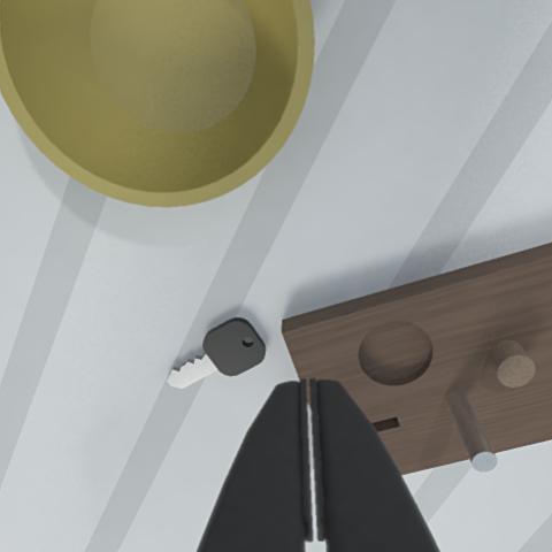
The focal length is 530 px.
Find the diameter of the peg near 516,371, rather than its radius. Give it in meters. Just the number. 0.012
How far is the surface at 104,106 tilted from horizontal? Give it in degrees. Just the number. 49
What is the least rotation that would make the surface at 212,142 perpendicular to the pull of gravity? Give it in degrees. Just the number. 51
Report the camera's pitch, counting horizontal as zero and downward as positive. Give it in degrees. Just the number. 68
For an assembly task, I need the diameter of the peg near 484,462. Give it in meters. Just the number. 0.007
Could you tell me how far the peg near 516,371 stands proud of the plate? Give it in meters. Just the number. 0.010
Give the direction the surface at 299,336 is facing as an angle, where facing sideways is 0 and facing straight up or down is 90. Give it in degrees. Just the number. 90
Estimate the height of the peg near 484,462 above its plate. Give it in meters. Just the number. 0.033
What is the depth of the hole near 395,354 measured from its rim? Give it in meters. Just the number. 0.004
